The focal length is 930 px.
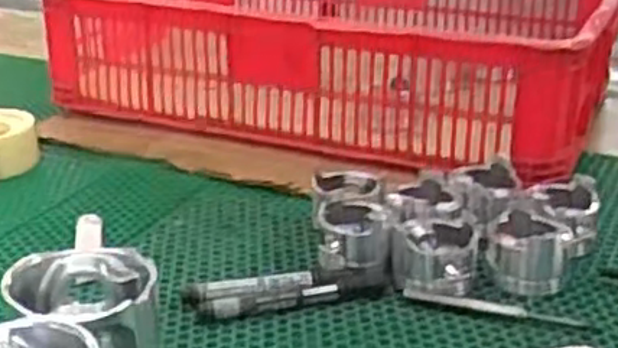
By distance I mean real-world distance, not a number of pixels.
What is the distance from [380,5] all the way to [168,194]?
48.1 cm

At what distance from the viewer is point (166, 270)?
0.758m

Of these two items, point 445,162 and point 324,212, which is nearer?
point 324,212

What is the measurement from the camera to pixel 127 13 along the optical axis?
38.78 inches

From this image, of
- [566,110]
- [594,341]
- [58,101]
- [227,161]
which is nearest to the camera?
[594,341]

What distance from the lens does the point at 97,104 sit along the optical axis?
1048mm

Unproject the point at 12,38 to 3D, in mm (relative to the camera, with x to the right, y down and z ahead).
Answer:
(-490, -224, 1515)

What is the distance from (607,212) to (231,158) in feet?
1.198

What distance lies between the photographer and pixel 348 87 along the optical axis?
2.984 feet

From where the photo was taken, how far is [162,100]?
101.6 cm

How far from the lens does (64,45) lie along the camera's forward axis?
1.030m

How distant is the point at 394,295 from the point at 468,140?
0.218 metres

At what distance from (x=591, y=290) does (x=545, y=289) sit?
0.034 meters

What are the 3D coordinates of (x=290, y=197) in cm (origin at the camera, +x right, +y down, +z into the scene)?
(-1.7, 2.2, 87.5)

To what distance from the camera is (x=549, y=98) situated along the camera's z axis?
2.749 feet

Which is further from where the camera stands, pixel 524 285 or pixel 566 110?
pixel 566 110

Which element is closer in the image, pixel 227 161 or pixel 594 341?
pixel 594 341

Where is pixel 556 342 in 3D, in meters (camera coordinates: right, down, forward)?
(0.171, 0.117, 0.661)

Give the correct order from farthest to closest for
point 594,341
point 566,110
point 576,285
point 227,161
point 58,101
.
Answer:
1. point 58,101
2. point 227,161
3. point 566,110
4. point 576,285
5. point 594,341

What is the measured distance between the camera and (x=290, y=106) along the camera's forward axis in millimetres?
942

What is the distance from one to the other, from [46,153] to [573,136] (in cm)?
53.0

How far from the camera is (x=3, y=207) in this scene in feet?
2.838

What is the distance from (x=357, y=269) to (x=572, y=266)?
0.565ft
